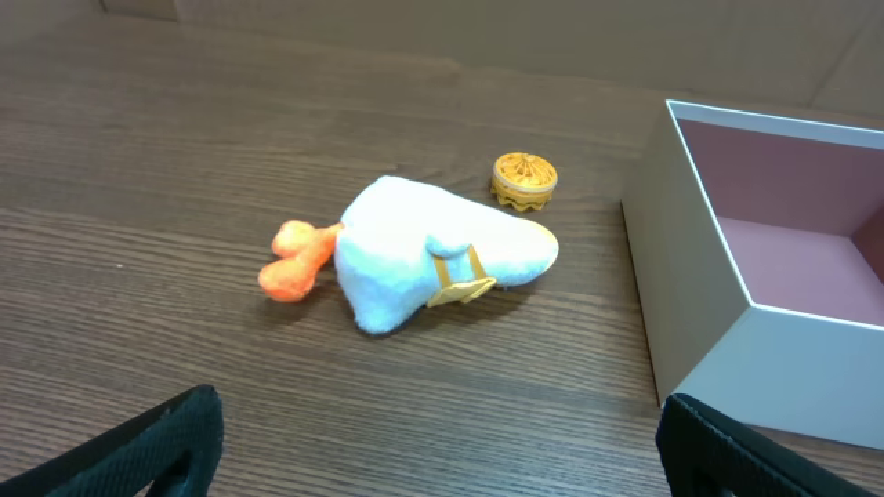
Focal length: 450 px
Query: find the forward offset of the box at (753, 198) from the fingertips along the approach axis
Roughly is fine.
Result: 27cm
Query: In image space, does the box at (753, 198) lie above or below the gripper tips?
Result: above
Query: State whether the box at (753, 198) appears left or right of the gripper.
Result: right
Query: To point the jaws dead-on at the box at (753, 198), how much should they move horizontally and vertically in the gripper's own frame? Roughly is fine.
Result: right: 25cm, then down: 5cm
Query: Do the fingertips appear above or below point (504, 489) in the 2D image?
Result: above
